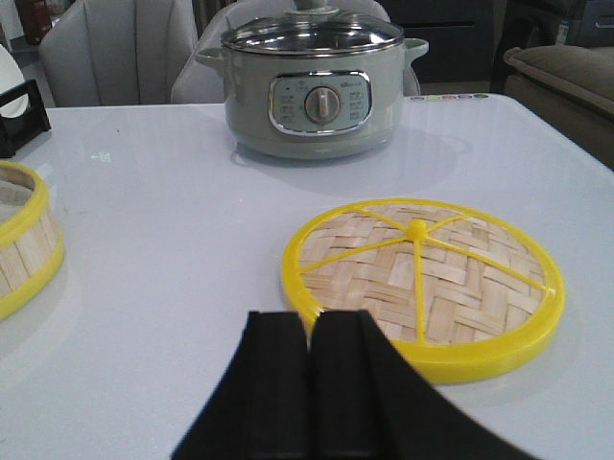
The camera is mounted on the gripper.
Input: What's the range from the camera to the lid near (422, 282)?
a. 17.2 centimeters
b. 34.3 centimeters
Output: b
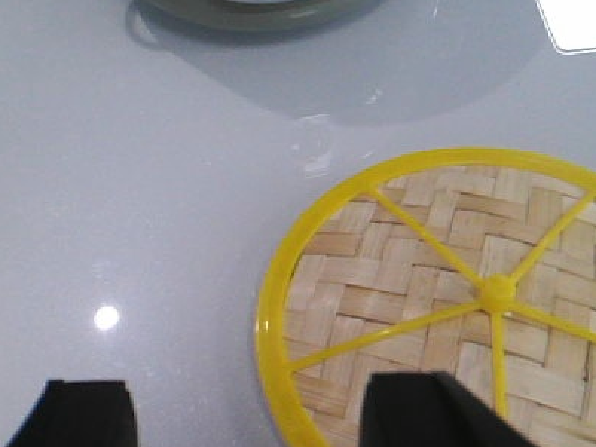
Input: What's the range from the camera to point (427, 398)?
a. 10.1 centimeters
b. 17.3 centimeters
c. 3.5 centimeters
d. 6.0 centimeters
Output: a
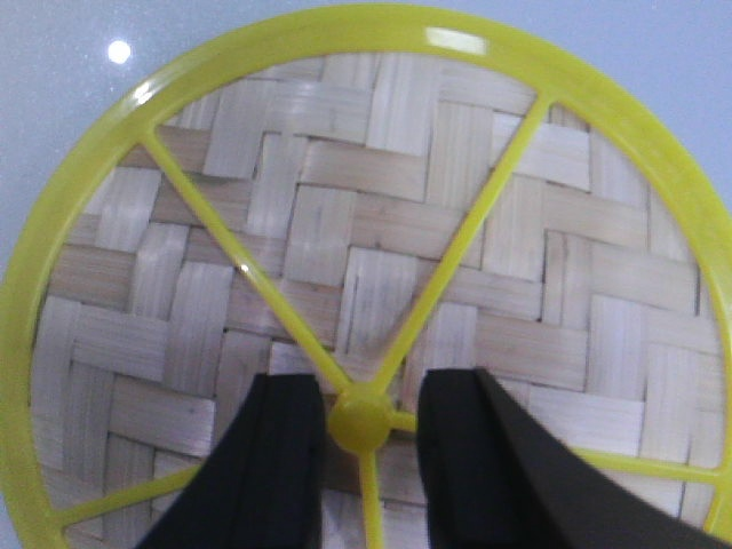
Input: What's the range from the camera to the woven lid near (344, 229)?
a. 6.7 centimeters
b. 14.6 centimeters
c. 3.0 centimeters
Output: b
